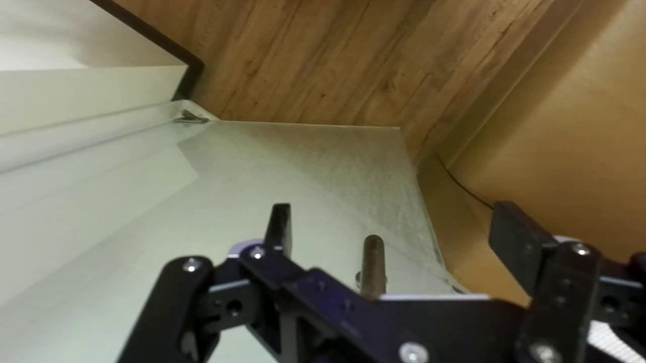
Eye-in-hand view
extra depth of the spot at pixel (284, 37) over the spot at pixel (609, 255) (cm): 36.1
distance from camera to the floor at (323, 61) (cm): 117.3
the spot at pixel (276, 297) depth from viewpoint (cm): 9.7
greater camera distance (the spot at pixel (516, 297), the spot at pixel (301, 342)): spot at pixel (516, 297)
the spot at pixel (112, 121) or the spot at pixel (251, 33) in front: spot at pixel (112, 121)
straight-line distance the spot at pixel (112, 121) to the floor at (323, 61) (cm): 62.5
